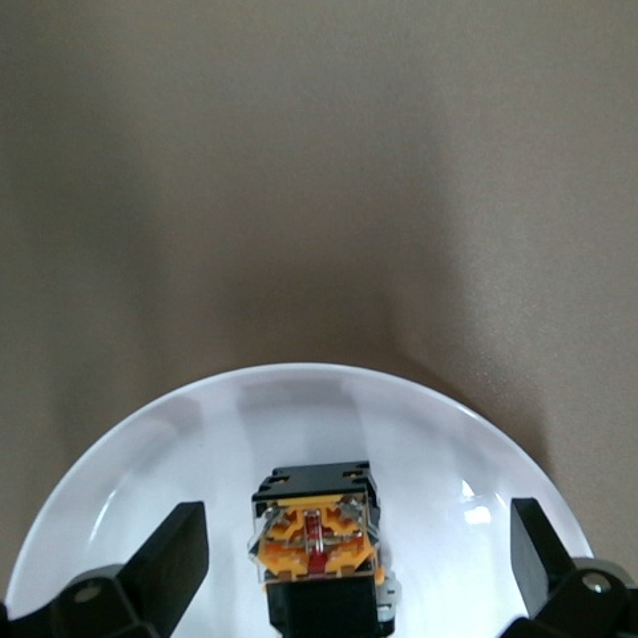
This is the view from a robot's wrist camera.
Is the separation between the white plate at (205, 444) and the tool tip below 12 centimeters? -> yes
